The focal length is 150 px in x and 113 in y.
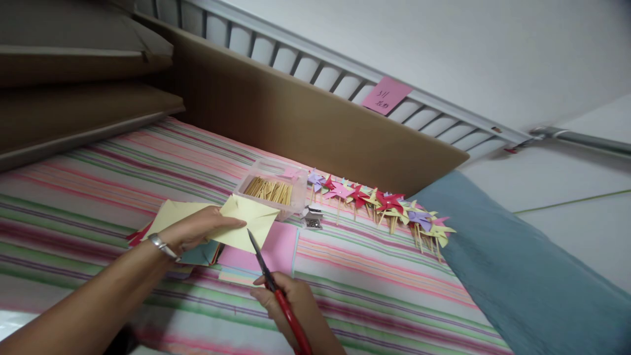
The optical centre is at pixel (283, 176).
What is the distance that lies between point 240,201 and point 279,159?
440 mm

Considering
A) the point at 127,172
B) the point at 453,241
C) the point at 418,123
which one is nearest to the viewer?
the point at 127,172

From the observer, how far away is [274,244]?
0.354m

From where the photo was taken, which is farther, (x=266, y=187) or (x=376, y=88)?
(x=376, y=88)

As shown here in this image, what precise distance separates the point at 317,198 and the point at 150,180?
50.4 cm

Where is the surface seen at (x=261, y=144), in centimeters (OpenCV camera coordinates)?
(-11.9, -22.3, 82.1)

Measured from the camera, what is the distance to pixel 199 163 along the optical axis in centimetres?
49.7

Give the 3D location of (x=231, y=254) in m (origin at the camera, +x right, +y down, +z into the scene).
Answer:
(-0.101, 0.203, 0.301)

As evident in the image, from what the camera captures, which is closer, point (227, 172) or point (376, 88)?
point (227, 172)

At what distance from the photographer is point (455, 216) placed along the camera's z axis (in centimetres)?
63.8

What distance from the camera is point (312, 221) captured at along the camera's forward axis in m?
0.465

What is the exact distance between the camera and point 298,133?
0.742 metres

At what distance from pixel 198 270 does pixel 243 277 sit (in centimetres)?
8.2

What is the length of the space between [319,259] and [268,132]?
2.303 feet

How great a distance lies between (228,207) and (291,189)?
274 mm

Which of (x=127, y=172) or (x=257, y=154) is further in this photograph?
(x=257, y=154)

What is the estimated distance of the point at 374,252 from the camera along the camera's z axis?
45.4 centimetres

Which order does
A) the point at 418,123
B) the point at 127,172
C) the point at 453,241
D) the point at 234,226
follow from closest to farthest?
the point at 234,226 < the point at 127,172 < the point at 453,241 < the point at 418,123

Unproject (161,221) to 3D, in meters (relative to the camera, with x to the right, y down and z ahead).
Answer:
(-0.223, 0.108, 0.281)

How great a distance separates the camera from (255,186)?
46.4 centimetres

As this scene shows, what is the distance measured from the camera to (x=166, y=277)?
257 mm

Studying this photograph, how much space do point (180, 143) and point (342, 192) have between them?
0.634 metres

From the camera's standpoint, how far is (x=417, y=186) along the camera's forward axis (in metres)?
0.808
